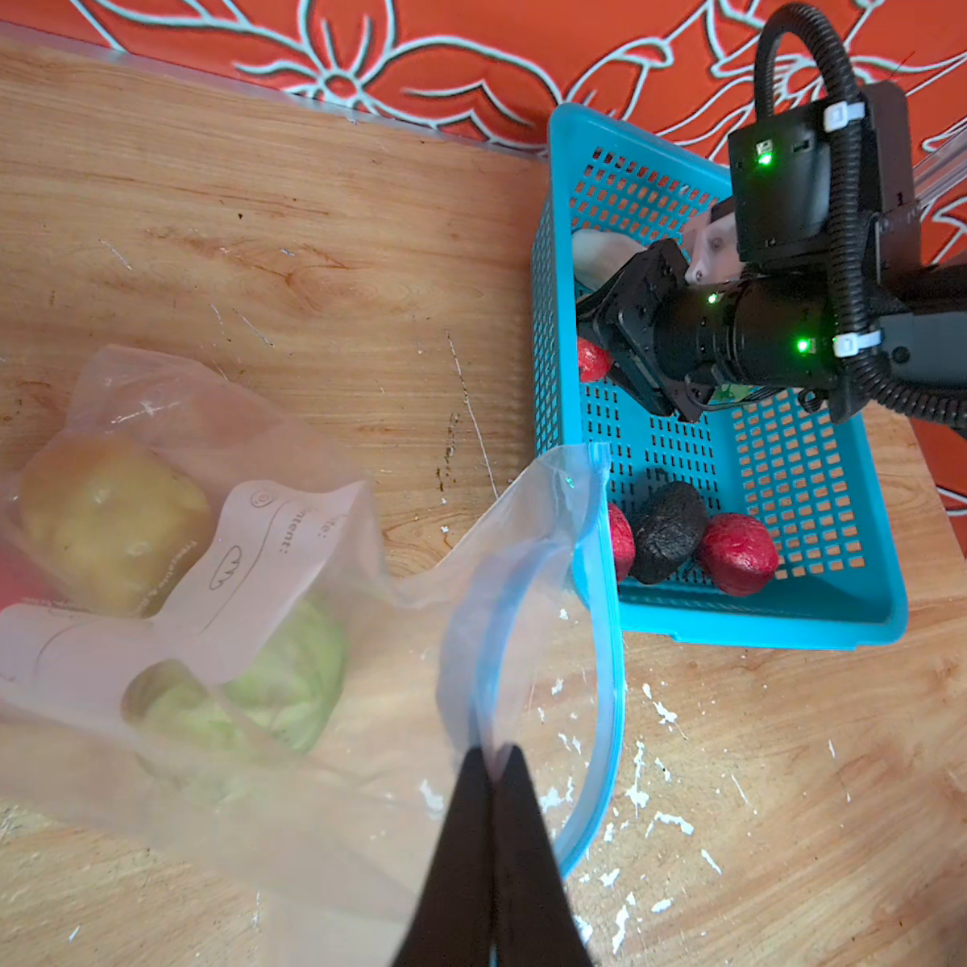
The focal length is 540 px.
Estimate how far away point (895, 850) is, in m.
0.429
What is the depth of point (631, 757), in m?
0.368
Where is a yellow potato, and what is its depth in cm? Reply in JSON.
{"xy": [118, 521], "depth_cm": 25.3}
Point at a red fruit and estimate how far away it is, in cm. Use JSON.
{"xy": [736, 552], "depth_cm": 39.9}
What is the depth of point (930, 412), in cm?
21.9
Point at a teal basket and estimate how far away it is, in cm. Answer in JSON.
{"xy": [785, 468], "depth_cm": 45.2}
